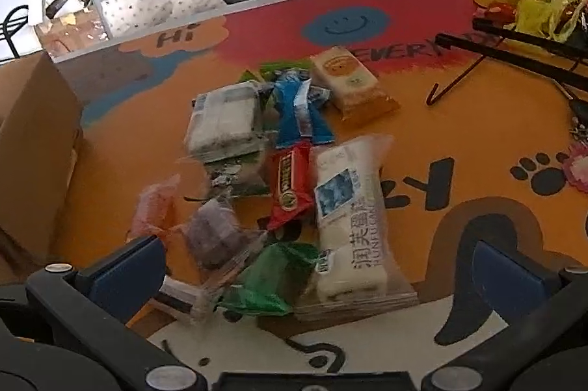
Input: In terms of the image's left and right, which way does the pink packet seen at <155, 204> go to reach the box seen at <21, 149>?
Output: Left
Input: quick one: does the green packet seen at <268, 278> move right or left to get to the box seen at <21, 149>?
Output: Left
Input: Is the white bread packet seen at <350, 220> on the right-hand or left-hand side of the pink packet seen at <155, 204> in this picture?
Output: Right
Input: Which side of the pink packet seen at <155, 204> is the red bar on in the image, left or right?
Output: Right
